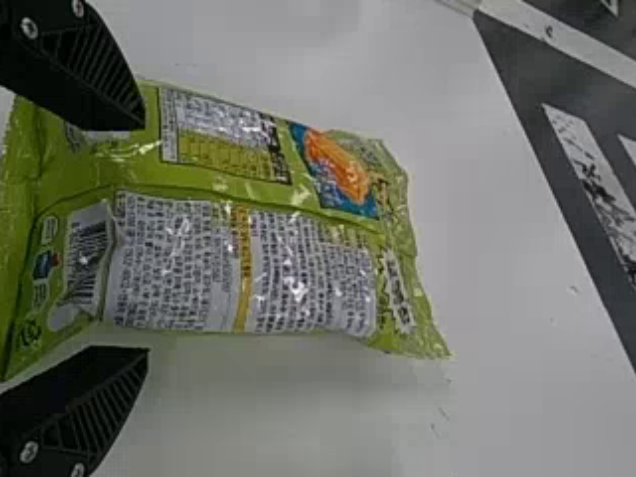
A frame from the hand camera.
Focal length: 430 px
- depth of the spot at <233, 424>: 20 cm
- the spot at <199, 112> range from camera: 22 cm
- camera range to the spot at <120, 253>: 16 cm
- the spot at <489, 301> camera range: 33 cm
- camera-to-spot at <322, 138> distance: 27 cm
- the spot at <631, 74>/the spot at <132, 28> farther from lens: the spot at <631, 74>
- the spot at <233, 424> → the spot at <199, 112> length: 16 cm
